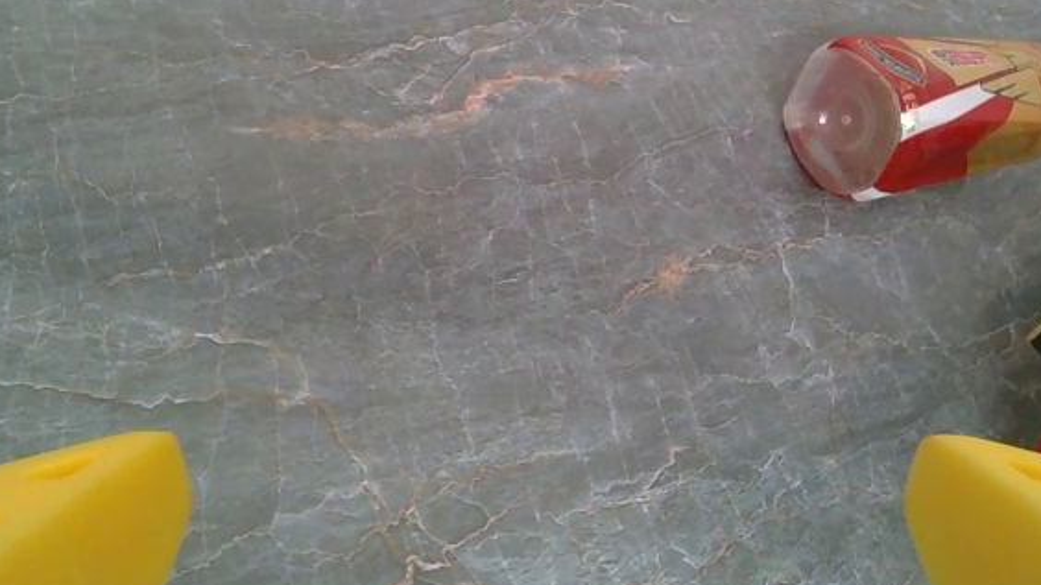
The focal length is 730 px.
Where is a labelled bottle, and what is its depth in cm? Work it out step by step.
Position in the image: (888, 115)
Opposite edges: (921, 39), (954, 177)
Size in the image = √((954 − 921)² + (177 − 39)²) = 142 px
Physical size ≈ 6.6 cm
Distance from the camera = focal length × physical size ÷ size in the image = 730 × 6.6 ÷ 142 = 33.9 cm
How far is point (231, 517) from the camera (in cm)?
22.3
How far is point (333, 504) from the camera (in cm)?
23.4
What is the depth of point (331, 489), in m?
0.236
